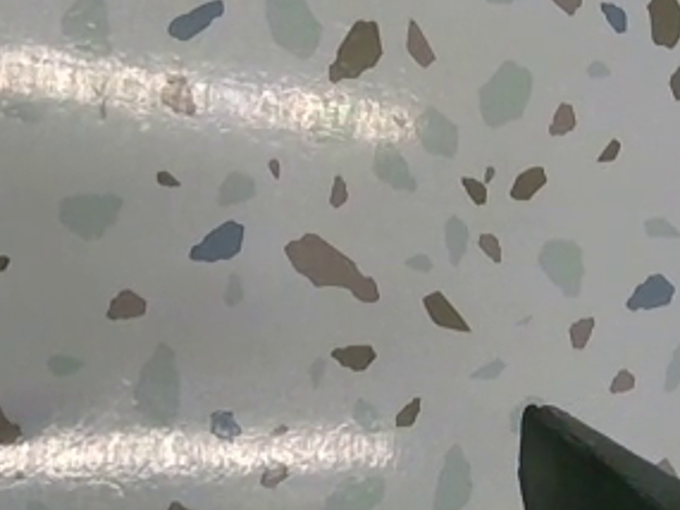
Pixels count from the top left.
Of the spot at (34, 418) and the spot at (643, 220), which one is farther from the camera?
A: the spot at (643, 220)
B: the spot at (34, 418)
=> A
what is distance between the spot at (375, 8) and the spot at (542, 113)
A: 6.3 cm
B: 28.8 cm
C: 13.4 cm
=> A
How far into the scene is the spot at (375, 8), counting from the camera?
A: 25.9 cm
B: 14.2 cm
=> A
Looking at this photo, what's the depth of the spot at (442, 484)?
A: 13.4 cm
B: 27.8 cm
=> B
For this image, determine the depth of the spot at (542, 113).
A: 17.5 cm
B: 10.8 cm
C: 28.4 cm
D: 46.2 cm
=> C
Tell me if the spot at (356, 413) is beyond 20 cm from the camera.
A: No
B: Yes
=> B
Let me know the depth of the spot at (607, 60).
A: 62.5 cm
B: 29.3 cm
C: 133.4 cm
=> B
